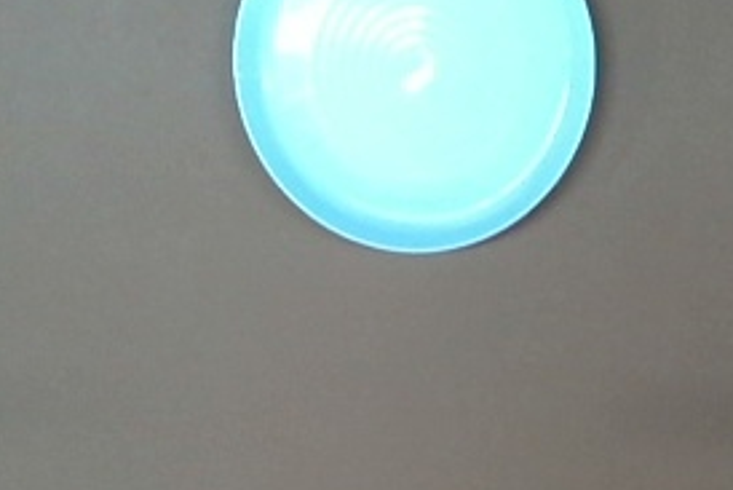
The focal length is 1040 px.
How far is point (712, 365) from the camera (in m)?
0.575
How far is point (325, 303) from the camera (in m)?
0.577
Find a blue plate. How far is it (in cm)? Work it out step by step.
Pixel: (418, 62)
Edge pixels: (234, 61), (595, 61)
Apparent span = 595 - 234 = 361 px
Real span ≈ 18.4 cm
Depth = focal length · real span / apparent span = 1040 · 18.4 / 361 = 53.0 cm
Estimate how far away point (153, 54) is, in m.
0.545
